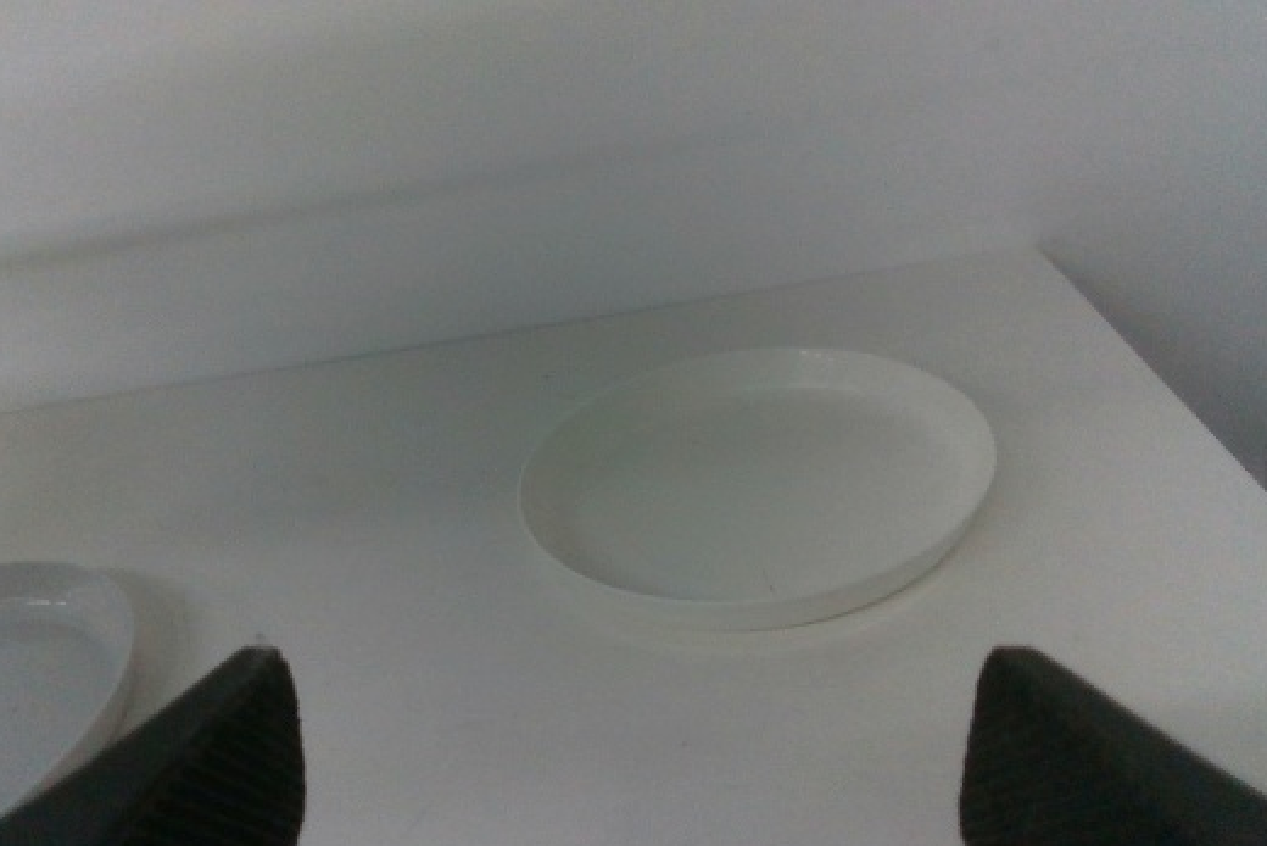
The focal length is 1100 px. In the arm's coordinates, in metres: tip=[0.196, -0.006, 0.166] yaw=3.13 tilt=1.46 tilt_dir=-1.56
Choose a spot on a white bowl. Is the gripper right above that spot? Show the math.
White bowl: pixel (761, 479)
Spot straight below the gripper: below the image
Error right in the image ≈ 0.043 m
Error up in the image ≈ 0.305 m
Image right, in the arm's axes = (cos(yaw), sin(yaw)) = (cos(3.13), sin(3.13)) = (-1.000, 0.012)
Image up, in the arm's axes = (-sin(yaw), cos(yaw)) = (-0.012, -1.000)
Move = error right × image right + error up × image up = 0.043 × (-1.000, 0.012) + 0.305 × (-0.012, -1.000) = (-0.047, -0.304) m
Target = tip + move = (0.196, -0.006) + (-0.047, -0.304) = (0.149, -0.310) m
Length of the move = √((-0.047)² + (-0.304)²) = 0.308 m
Lined up (within 0.02 m)? 0.308 ≥ 0.02, so no
